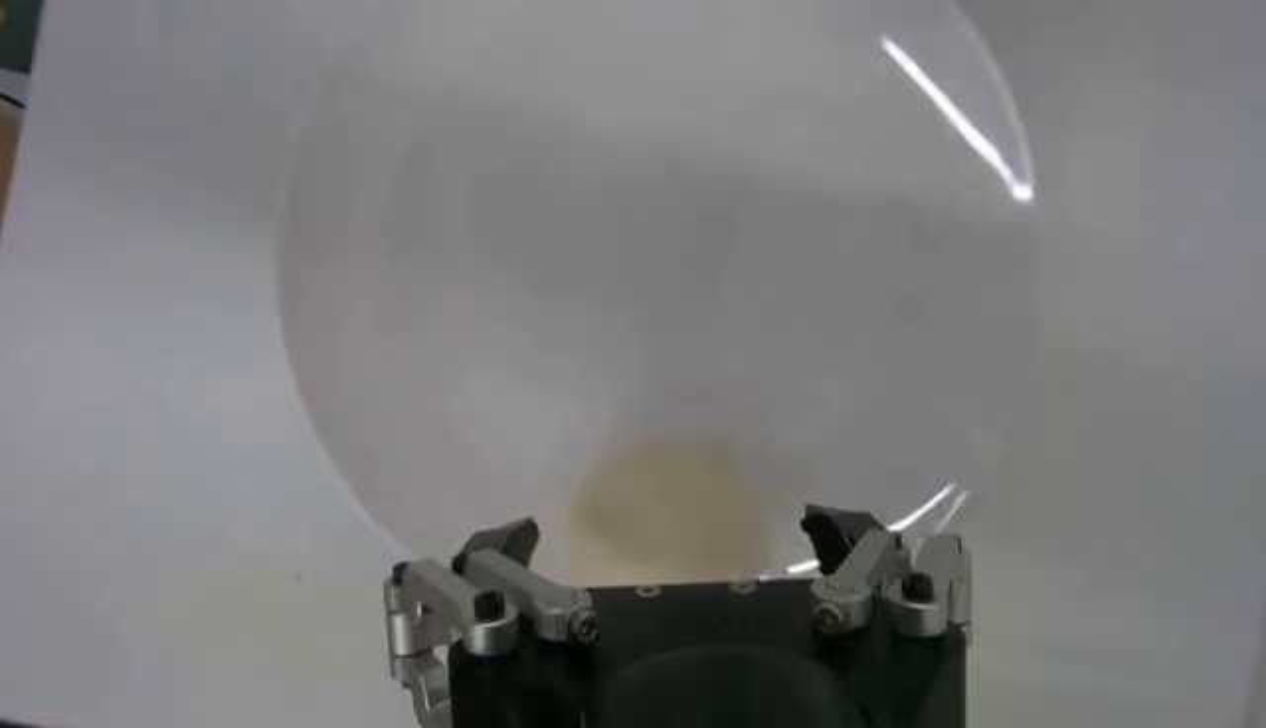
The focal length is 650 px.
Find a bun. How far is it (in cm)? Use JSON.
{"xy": [675, 499], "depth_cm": 28.9}
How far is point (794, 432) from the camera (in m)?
0.292
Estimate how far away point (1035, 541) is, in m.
0.306
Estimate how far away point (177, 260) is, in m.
0.270
